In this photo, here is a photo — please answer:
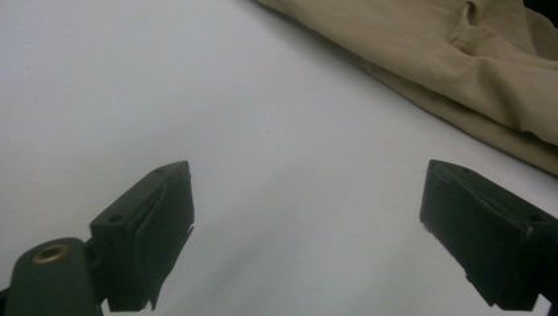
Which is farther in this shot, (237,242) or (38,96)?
(38,96)

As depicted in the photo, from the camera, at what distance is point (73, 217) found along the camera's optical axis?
155 mm

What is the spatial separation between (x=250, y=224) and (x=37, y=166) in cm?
13.1

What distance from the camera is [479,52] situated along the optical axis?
29.6 centimetres

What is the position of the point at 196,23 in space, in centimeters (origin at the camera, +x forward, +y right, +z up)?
(27.8, -8.1, 13.2)

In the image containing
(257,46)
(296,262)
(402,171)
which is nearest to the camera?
(296,262)

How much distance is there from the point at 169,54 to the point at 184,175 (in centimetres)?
19.3

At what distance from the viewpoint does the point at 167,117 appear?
0.206m

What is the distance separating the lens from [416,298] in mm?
162

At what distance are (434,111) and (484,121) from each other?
0.040 meters

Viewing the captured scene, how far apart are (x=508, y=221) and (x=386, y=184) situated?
0.143 metres

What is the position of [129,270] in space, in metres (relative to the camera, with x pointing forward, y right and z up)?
(0.063, -0.033, -0.025)

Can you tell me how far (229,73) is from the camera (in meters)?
0.245

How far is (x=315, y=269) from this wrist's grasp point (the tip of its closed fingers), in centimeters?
7.4

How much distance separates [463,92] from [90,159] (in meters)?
0.281

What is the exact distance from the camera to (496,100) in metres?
0.229

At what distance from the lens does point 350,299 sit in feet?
0.511

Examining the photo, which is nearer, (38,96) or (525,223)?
(525,223)

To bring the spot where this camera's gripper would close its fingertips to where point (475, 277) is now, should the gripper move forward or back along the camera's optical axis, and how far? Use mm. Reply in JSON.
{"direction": "back", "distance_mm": 40}

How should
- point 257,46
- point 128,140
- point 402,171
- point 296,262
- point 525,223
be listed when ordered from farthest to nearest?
point 257,46 → point 402,171 → point 128,140 → point 296,262 → point 525,223

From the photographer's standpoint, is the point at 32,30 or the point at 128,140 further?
the point at 32,30

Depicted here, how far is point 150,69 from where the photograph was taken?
23.1cm

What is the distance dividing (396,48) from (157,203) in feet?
0.802

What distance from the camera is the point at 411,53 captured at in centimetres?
24.4

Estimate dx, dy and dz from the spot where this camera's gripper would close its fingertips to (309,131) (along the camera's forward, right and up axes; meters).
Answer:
(0.109, 0.014, 0.029)

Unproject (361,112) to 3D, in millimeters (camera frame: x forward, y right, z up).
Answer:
(244, 70, 39)

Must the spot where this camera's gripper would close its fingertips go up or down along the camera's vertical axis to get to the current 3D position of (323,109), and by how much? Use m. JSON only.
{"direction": "up", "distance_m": 0.048}
